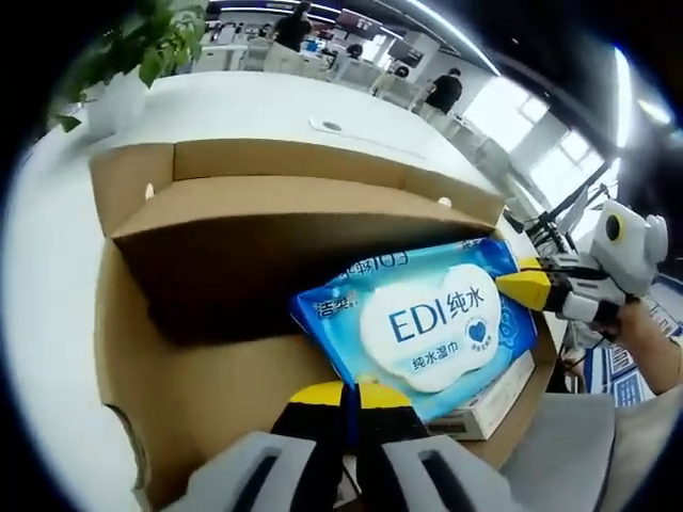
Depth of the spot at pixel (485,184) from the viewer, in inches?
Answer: Roughly 26.5 inches.
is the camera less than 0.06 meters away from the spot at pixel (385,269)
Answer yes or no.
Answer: No
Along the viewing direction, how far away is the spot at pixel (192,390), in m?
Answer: Around 0.102 meters.
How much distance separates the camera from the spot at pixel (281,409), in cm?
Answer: About 12.2 centimeters.
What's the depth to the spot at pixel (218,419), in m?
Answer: The camera is 0.100 meters from the spot at pixel (218,419).
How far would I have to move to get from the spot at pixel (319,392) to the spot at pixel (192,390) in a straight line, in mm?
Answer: Best guess: 87 millimeters.
